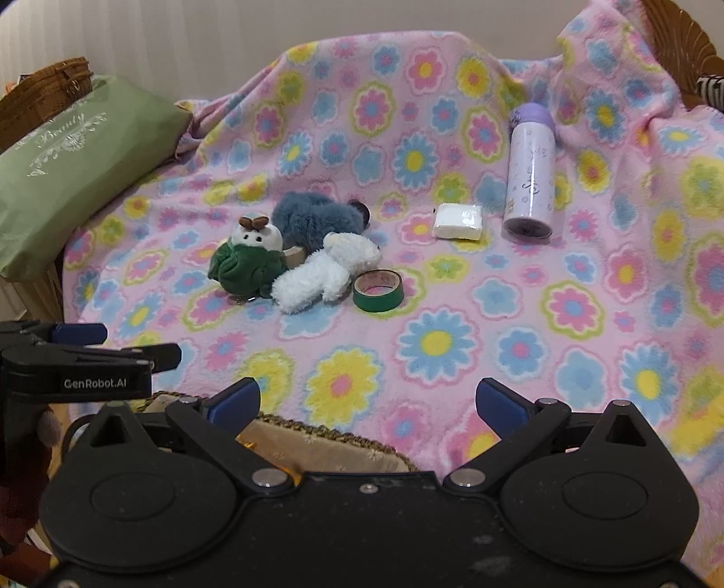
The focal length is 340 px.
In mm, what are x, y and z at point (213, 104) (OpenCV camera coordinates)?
(-305, -379, 527)

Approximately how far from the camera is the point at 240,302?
33.9cm

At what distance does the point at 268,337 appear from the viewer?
28.8 cm

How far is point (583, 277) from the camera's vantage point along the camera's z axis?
0.316 m

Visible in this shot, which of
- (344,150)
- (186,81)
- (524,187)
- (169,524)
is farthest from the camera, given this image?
(186,81)

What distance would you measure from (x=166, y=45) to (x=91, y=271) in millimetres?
499

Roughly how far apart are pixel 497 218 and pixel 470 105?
16.2cm

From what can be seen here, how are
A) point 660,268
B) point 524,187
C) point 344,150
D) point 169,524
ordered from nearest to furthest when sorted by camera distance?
point 169,524, point 660,268, point 524,187, point 344,150

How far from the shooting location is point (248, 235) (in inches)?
12.49

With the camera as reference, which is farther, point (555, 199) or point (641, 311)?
point (555, 199)

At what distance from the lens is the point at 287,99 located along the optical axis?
457 mm

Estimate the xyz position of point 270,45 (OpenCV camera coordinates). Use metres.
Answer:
(-0.175, -0.445, 0.453)

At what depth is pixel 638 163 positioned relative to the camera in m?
0.280

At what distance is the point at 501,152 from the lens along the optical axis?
409 millimetres

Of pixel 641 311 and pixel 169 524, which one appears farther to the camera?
pixel 641 311

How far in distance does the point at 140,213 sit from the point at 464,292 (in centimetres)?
51.7

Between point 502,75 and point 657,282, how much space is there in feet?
1.141

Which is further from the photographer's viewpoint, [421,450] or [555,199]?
[555,199]

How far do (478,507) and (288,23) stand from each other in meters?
0.646

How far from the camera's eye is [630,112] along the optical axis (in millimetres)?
287

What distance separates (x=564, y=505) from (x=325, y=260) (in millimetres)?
312

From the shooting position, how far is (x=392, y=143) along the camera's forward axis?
0.441m

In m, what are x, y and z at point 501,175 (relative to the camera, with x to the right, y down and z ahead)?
(0.174, -0.166, 0.408)
